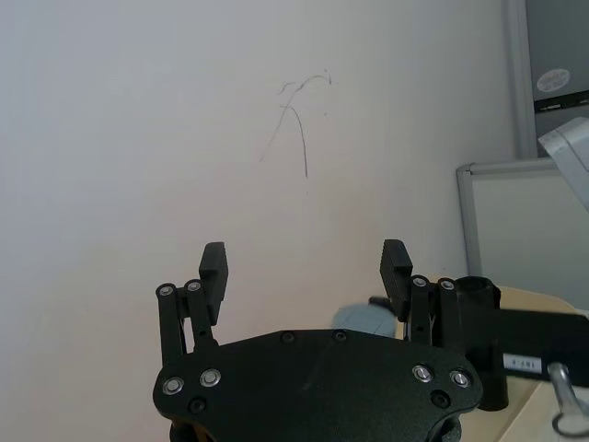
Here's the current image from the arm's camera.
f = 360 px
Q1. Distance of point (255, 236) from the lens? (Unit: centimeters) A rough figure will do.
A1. Looks like 52 centimeters.

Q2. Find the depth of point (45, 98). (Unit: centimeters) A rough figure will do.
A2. 34 centimeters, roughly.

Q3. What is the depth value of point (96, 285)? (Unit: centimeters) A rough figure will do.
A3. Close to 38 centimeters.

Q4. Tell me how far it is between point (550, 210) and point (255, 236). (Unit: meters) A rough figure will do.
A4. I get 0.58 meters.

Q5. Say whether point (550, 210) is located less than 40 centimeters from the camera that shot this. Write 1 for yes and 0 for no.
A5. 0

